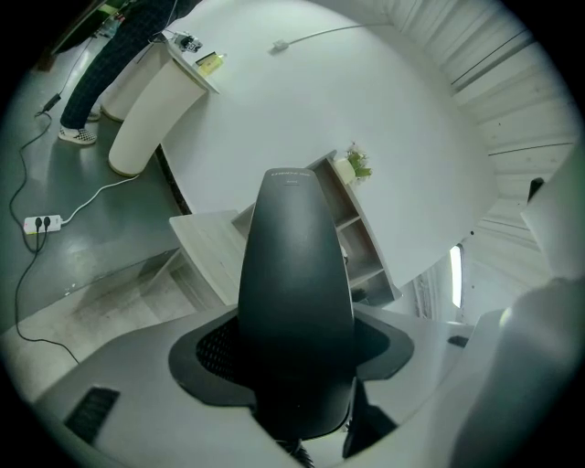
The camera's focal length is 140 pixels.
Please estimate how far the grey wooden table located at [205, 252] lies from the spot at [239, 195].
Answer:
48.3 cm
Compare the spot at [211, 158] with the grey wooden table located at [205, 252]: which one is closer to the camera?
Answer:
The closer one is the grey wooden table located at [205, 252].
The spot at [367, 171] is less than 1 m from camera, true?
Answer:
Yes.
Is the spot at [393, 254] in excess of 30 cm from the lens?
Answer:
Yes.
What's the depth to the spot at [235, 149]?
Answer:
74.2 cm.
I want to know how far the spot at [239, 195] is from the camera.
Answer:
Roughly 79.5 cm from the viewpoint.
